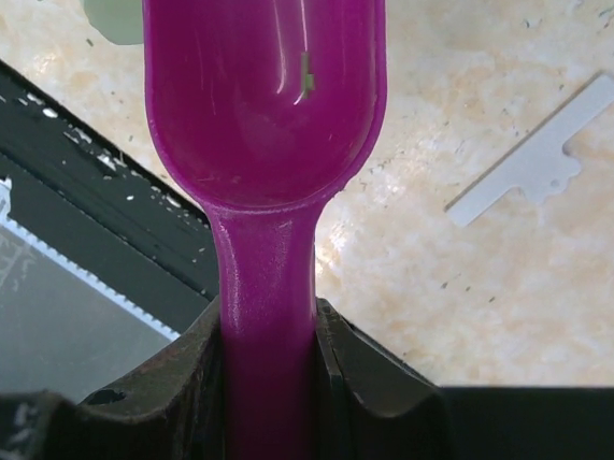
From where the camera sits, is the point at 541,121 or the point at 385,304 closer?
the point at 541,121

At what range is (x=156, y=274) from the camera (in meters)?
0.43

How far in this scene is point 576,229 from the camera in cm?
39.3

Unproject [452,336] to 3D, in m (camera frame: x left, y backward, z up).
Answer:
(-0.137, -0.443, -0.101)

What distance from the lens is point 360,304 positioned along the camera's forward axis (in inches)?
17.16

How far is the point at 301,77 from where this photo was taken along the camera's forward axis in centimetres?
11.0

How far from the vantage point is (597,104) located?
0.35m

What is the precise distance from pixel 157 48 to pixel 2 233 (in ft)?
1.35

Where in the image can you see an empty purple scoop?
(262, 86)

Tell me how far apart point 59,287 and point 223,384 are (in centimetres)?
40.8

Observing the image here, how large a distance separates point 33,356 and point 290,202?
1.618ft

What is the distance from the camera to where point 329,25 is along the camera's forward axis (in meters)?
0.11

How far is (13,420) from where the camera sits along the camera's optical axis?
0.103 ft

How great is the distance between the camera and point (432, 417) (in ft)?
0.14

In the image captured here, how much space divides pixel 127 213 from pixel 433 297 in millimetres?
288

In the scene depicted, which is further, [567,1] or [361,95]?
[567,1]

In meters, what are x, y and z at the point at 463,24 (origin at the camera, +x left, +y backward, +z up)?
(-0.112, -0.339, 0.148)
